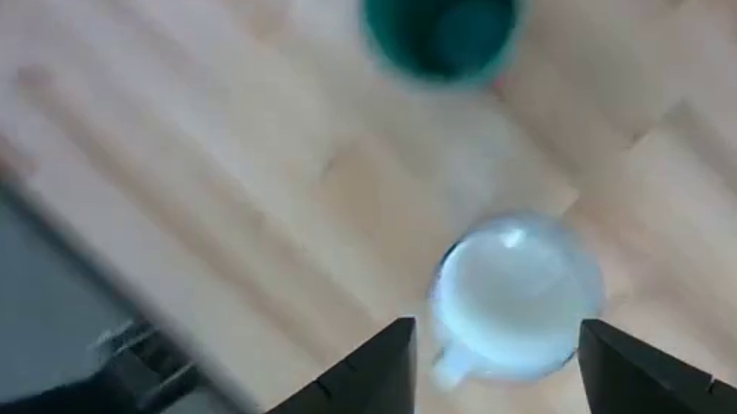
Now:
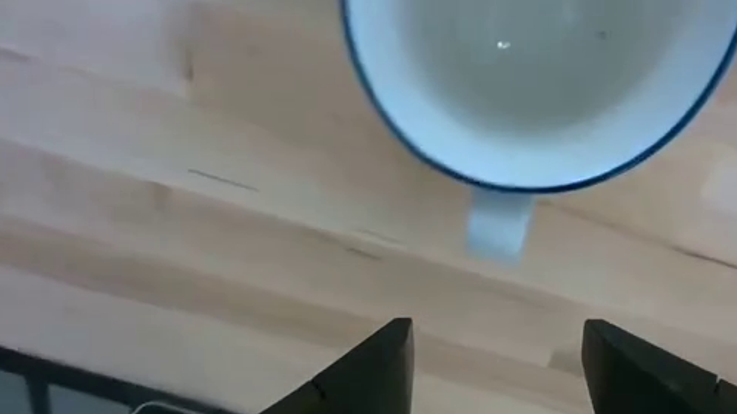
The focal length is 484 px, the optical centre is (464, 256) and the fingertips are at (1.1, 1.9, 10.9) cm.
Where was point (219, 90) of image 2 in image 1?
[341, 184]
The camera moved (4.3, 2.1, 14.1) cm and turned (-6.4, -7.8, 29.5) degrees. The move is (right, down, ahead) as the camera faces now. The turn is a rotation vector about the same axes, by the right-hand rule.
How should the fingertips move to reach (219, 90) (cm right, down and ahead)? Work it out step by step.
Match in image 1: (341, 184)
Lens distortion: small
Without the rotation = (341, 184) rotated by (6.4, 7.8, -29.5) degrees = (373, 186)
Disparity in x = 373 − 219 = 154 px
Pixels from centre = 373 − 464 = -91 px
Depth = (focal length × move right − pixels from centre × move ahead) / disparity = (484 × 4.3 − (-91) × 14.1) / 154 = (2081.2 − (-1283.1)) / 154 = 3364.3 / 154 = 21.8 cm
Right of the camera = (x − centre x) × depth / focal length = (219 − 464) × 21.8 / 484 = -11.0 cm
Down from the camera = (y − centre y) × depth / focal length = (90 − 256) × 21.8 / 484 = -7.5 cm
Offset = (right, down, depth) − fingertips = (-11.0, -7.5, 21.8) − (1.1, 1.9, 10.9) = (-12.1, -9.4, 10.9) cm
Would the fingertips close on that exact spot? no
